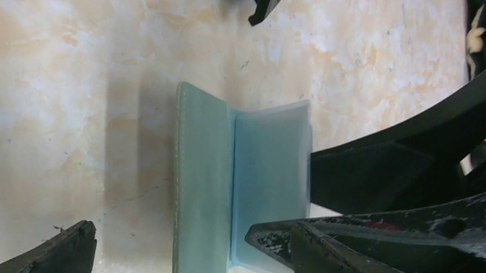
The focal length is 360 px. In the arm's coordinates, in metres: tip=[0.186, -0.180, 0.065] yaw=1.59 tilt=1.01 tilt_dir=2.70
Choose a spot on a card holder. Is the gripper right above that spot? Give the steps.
Card holder: at (203, 192)
Where the gripper would land: (132, 218)
Offset right in the image ≈ 0.024 m
Offset up in the image ≈ 0.015 m
Image right, in the arm's axes = (cos(yaw), sin(yaw)) = (cos(1.59), sin(1.59)) = (-0.019, 1.000)
Image up, in the arm's axes = (-sin(yaw), cos(yaw)) = (-1.000, -0.019)
Move = offset right · image right + offset up · image up = 0.024 · (-0.019, 1.000) + 0.015 · (-1.000, -0.019) = (-0.015, 0.024) m
New position = tip + move = (0.186, -0.180) + (-0.015, 0.024) = (0.171, -0.156) m
Distance to move = √((-0.015)² + 0.024²) = 0.028 m
Lined up (within 0.02 m)? 0.028 ≥ 0.02, so no
